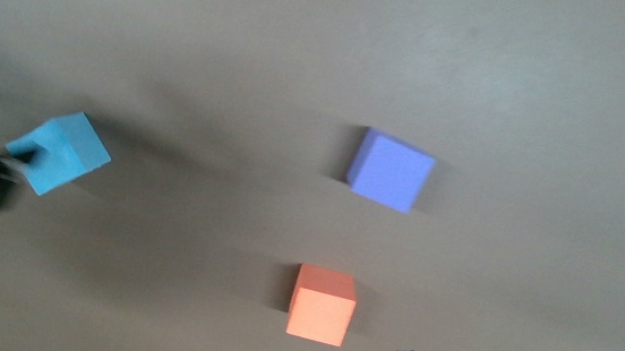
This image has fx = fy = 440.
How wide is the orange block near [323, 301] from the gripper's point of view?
0.066 metres.
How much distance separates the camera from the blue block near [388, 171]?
0.420 metres.
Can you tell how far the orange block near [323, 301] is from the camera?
0.468 metres.
